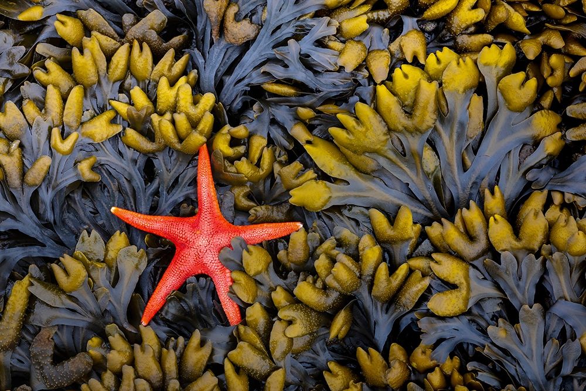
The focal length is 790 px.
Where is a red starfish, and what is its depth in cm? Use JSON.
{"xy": [201, 242], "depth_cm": 41.5}
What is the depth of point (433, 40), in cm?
43.1
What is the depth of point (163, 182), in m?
0.437
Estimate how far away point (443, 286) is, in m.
0.398
